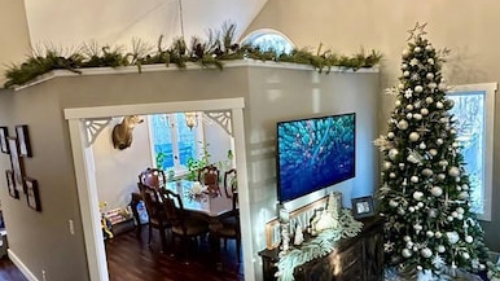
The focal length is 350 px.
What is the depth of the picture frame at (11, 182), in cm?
449.8
